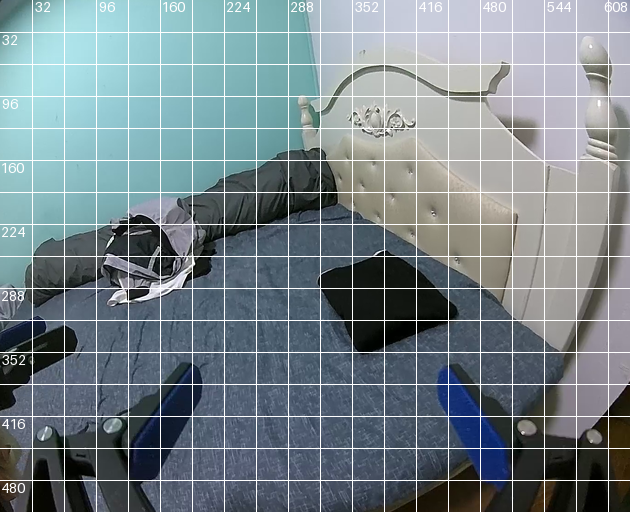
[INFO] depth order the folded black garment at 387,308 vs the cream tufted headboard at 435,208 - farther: the cream tufted headboard
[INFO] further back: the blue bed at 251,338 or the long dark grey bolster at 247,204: the long dark grey bolster
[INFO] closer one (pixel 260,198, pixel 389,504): pixel 389,504
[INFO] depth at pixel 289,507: 27.2 cm
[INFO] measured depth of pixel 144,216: 99.4 cm
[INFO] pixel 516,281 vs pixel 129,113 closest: pixel 516,281
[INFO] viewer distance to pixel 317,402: 43.3 cm
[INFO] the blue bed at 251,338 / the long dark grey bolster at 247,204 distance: 72.4 cm
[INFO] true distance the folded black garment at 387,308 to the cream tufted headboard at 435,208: 30.4 cm
